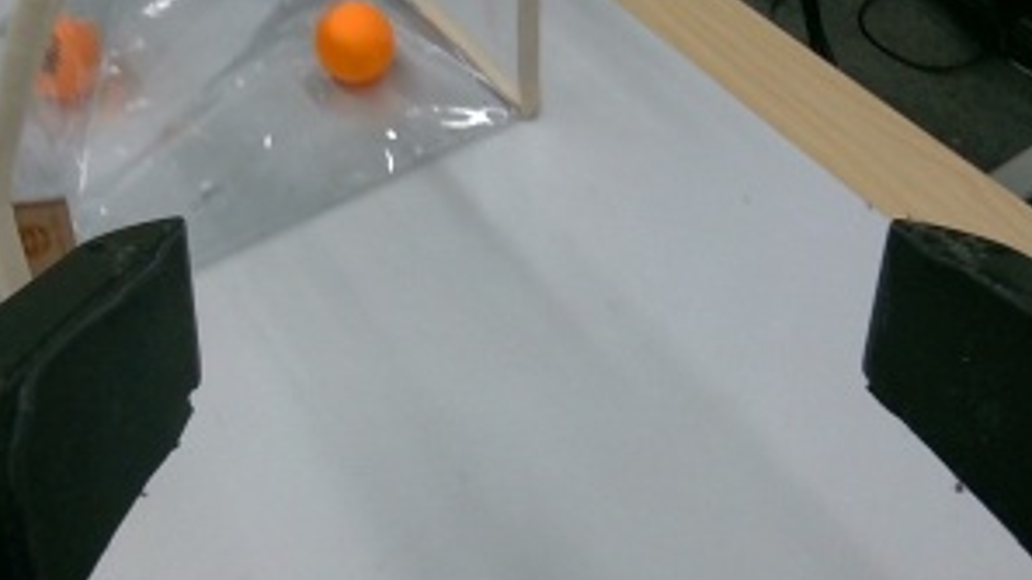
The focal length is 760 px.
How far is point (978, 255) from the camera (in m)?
0.080
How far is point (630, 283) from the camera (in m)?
0.325
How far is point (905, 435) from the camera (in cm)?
28.7
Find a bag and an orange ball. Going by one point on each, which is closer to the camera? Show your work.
Bag: at (210, 22), depth ≈ 41.7 cm
Orange ball: at (352, 43), depth ≈ 36.8 cm
Depths: 36.8 < 41.7
Closer: orange ball
